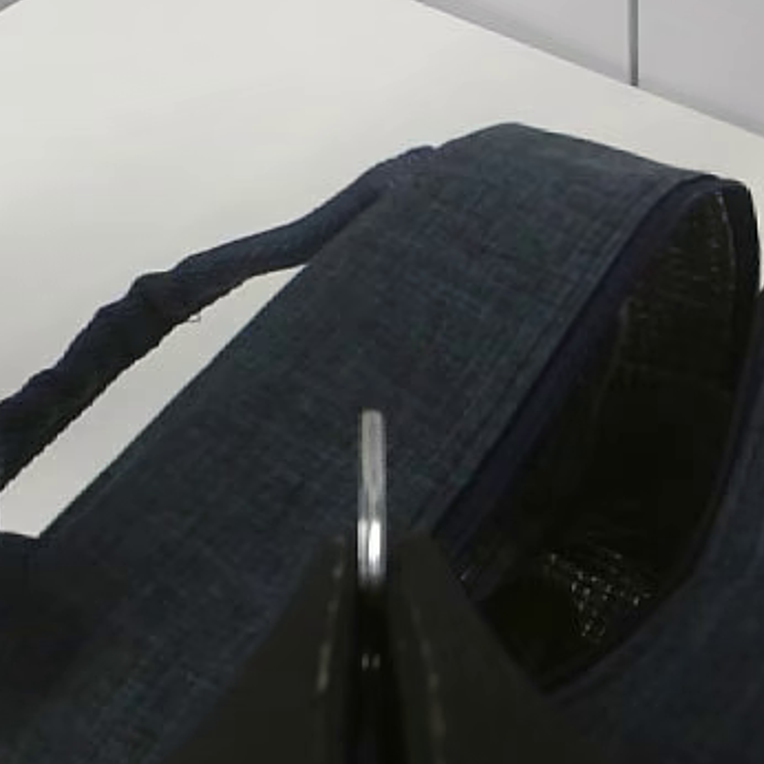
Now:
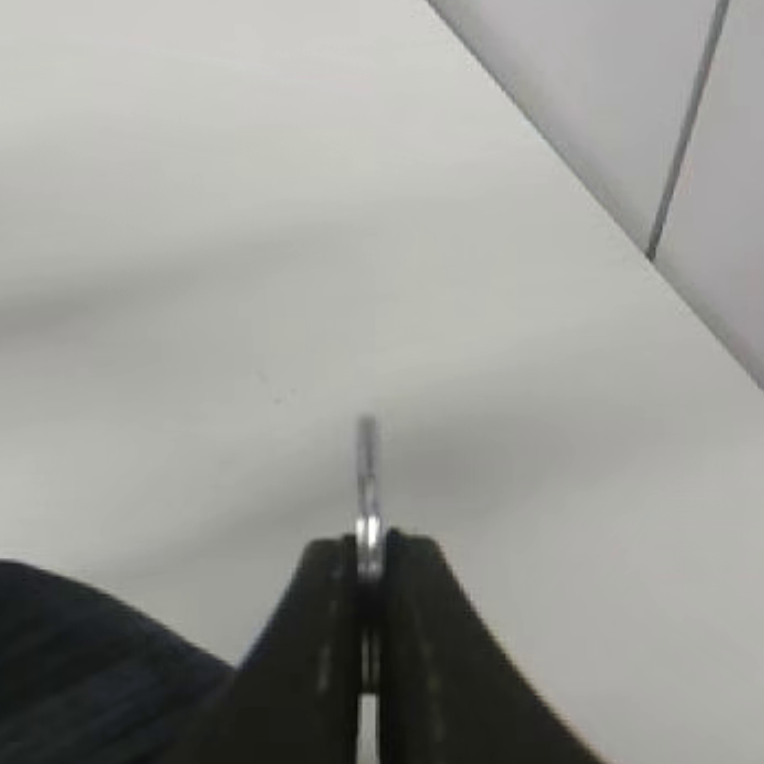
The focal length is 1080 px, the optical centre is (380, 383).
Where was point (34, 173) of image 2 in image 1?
[129, 209]
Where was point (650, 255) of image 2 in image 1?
[634, 83]
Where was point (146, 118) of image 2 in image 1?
[191, 138]
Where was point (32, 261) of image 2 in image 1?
[169, 268]
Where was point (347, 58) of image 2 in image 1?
[322, 37]
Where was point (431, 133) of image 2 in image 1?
[420, 64]
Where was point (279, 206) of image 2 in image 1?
[335, 158]
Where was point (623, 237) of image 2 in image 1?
[609, 78]
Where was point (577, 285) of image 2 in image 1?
[594, 124]
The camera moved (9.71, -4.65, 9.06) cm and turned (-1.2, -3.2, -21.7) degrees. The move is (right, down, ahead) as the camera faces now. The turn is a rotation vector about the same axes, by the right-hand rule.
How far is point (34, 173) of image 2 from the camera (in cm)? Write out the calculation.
Match in image 1: (129, 209)
Lens distortion: small
With the camera's turn undone = (129, 209) rotated by (1.2, 3.2, 21.7) degrees = (275, 119)
Parallax in x = 275 - 34 = 241 px
Pixels from centre = 275 - 380 = -105 px
Depth = (focal length * move right - pixels from centre * move ahead) / parallax = (1080 * 9.71 - (-105) * 9.06) / 241 = (10486.8 - (-951.3)) / 241 = 11438.1 / 241 = 47.5 cm
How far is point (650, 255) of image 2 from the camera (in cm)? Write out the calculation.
Match in image 1: (634, 83)
Lens distortion: small
With the camera's turn undone = (634, 83) rotated by (1.2, 3.2, 21.7) degrees = (799, 183)
Parallax in x = 799 - 650 = 149 px
Pixels from centre = 799 - 380 = 419 px
Depth = (focal length * move right - pixels from centre * move ahead) / parallax = (1080 * 9.71 - 419 * 9.06) / 149 = (10486.8 - 3796.14) / 149 = 6690.66 / 149 = 44.9 cm
